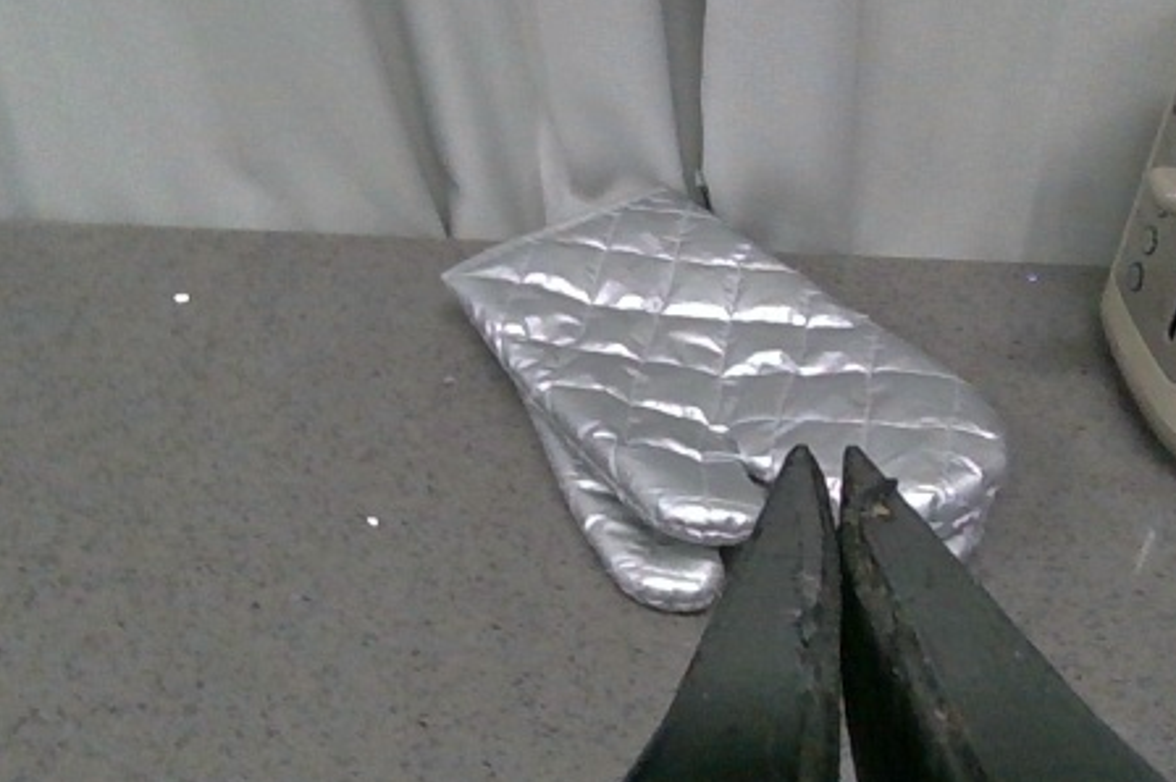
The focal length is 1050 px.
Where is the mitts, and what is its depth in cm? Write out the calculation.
Position in the image: (712, 381)
Opposite edges: (565, 492), (874, 322)
Size in pixels = sqrt((874 - 565)^2 + (492 - 322)^2) = 353 px
True size: about 16.7 cm
Depth = focal length * true size / size in pixels = 1050 * 16.7 / 353 = 49.7 cm
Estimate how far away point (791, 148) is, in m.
0.583
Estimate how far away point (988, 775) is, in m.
0.061
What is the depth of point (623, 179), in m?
0.609
